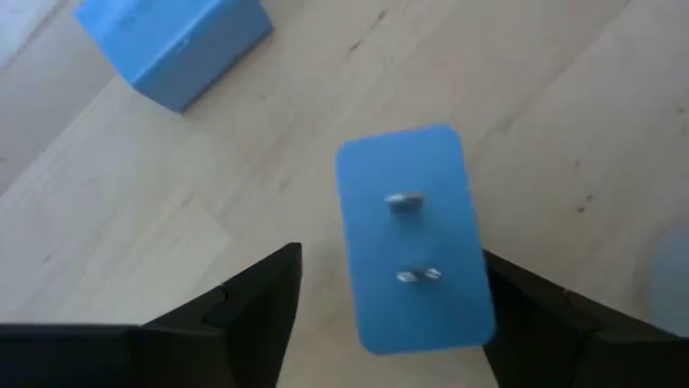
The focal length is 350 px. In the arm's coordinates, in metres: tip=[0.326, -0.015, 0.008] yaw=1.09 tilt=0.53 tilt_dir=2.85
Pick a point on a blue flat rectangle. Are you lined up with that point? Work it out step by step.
Blue flat rectangle: at (415, 243)
Where the gripper would land: (380, 258)
Error right in the image ≈ 0.008 m
Error up in the image ≈ 0.003 m
Image right, in the arm's axes = (cos(yaw), sin(yaw)) = (cos(1.09), sin(1.09)) = (0.462, 0.887)
Image up, in the arm's axes = (-sin(yaw), cos(yaw)) = (-0.887, 0.462)
Move = error right × image right + error up × image up = 0.008 × (0.462, 0.887) + 0.003 × (-0.887, 0.462) = (0.001, 0.008) m
Target = tip + move = (0.326, -0.015) + (0.001, 0.008) = (0.327, -0.007) m
Distance to move = √(0.001² + 0.008²) = 0.008 m
Lined up (within 0.02 m)? 0.008 < 0.02, so yes
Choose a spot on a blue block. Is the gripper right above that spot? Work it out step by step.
Blue block: at (171, 43)
Where the gripper would land: (380, 258)
Error right in the image ≈ -0.070 m
Error up in the image ≈ 0.072 m
Image right, in the arm's axes = (cos(yaw), sin(yaw)) = (cos(1.09), sin(1.09)) = (0.462, 0.887)
Image up, in the arm's axes = (-sin(yaw), cos(yaw)) = (-0.887, 0.462)
Move = error right × image right + error up × image up = -0.070 × (0.462, 0.887) + 0.072 × (-0.887, 0.462) = (-0.096, -0.029) m
Target = tip + move = (0.326, -0.015) + (-0.096, -0.029) = (0.230, -0.044) m
Distance to move = √((-0.096)² + (-0.029)²) = 0.100 m
Lined up (within 0.02 m)? 0.100 ≥ 0.02, so no
